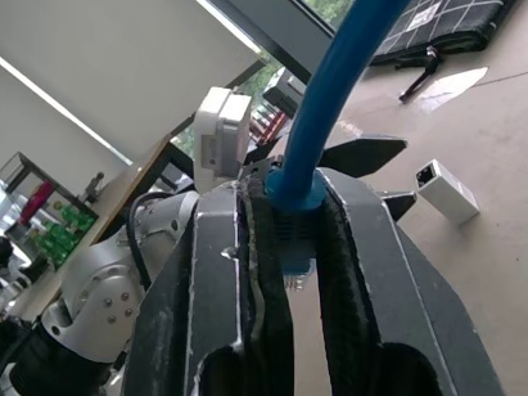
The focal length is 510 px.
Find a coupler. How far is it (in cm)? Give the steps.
Location: (447, 192)
Endpoints: (419, 170), (472, 218)
Apparent span = sqrt((472 - 419)^2 + (218 - 170)^2) = 72 px
Physical span ≈ 4.3 cm
Distance = focal length * physical span / apparent span = 510 * 4.3 / 72 = 30.5 cm
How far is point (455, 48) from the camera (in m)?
0.480
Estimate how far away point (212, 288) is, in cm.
6.4
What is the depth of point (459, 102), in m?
0.412
